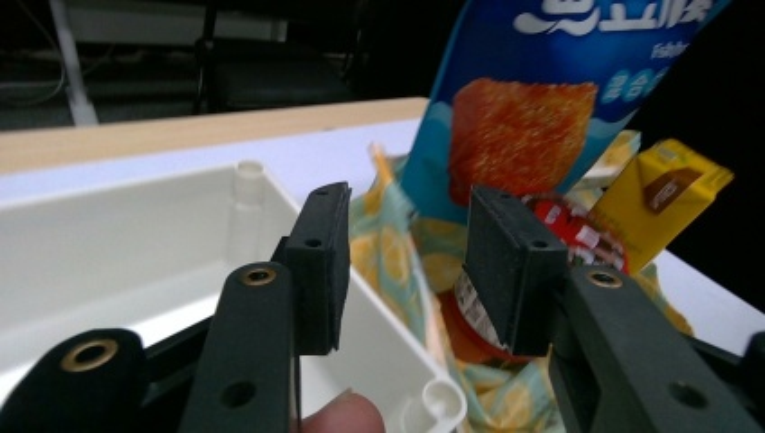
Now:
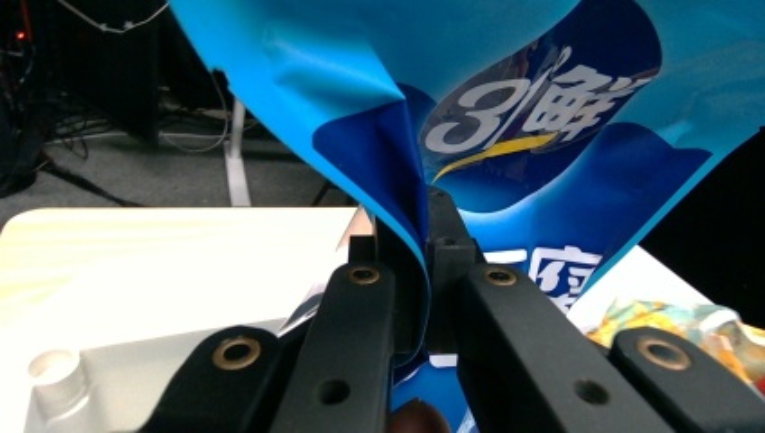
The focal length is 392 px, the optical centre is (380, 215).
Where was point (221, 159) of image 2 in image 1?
[65, 109]
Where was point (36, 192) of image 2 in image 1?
out of view
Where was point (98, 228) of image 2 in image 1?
out of view
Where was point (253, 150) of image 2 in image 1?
[107, 94]
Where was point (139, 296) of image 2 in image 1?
out of view
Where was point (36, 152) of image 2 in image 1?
out of view
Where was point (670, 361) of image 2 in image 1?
on the gripper
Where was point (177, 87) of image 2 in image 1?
out of view
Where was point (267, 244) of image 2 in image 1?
out of view
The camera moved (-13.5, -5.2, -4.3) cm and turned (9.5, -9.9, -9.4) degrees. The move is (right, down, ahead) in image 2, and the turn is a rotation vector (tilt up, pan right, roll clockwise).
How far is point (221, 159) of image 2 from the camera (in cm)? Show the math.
In image 1: (65, 109)
Lens distortion: small
Without the rotation = (65, 109) rotated by (-9.5, 9.9, 9.4) degrees = (185, 146)
Parallax in x = 185 - 221 = -36 px
Pixels from centre = 185 - 380 = -195 px
Depth = (focal length * move right - pixels from centre * move ahead) / parallax = (392 * (-13.5) - (-195) * (-4.3)) / (-36) = (-5292 - 838.5) / (-36) = -6130.5 / (-36) = 170.3 cm
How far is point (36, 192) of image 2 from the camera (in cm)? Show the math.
In image 1: out of view, so can't triangulate
Estimated depth ≈ 122.8 cm
